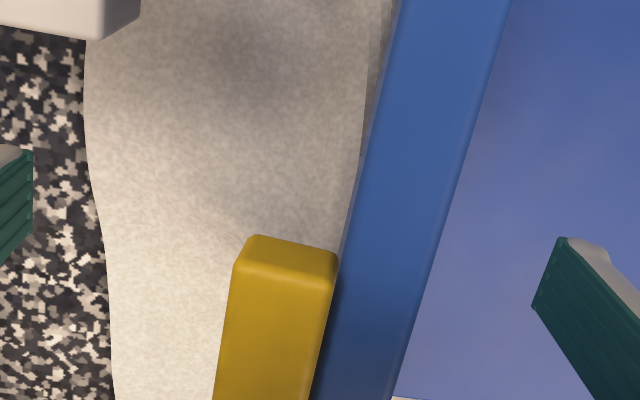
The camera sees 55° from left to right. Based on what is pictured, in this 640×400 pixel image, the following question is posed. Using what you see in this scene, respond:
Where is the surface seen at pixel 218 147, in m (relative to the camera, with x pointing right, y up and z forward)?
(-0.046, 0.024, 0.277)

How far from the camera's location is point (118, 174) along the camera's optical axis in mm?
277

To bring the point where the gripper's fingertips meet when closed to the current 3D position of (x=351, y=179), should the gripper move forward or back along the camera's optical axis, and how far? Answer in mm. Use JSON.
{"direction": "forward", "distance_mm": 96}

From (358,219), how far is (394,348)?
0.02 m

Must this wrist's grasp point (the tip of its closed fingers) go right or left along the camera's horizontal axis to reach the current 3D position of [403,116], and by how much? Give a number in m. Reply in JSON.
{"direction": "right", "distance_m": 0.017}

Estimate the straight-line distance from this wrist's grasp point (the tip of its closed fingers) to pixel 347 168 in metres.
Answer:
0.10

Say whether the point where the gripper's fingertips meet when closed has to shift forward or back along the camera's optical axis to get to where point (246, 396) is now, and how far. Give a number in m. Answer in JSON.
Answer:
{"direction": "back", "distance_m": 0.071}

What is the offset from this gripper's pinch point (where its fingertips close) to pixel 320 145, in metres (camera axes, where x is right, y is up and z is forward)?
(0.006, 0.033, 0.097)

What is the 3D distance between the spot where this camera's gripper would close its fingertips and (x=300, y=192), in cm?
10.6

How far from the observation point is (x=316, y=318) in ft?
0.31

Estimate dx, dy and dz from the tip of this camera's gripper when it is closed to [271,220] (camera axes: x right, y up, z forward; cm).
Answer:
(-1.6, 0.0, 10.4)

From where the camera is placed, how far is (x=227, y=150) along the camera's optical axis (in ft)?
0.91

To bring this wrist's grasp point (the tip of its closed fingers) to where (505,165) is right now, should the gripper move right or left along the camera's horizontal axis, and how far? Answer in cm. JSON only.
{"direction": "right", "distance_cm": 7.3}

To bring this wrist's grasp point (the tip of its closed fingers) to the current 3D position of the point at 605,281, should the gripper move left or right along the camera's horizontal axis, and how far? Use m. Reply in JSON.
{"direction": "right", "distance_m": 0.077}

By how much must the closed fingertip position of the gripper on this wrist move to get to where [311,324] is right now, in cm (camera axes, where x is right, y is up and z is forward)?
(0.4, -1.0, -7.8)

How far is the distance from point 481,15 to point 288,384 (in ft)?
0.21

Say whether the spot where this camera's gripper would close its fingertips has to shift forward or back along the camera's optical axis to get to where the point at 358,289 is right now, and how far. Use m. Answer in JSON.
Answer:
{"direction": "back", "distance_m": 0.077}

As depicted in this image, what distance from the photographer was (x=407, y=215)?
0.09 m

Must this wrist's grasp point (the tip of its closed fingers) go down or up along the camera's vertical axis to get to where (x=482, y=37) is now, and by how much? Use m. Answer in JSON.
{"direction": "up", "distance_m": 0.030}
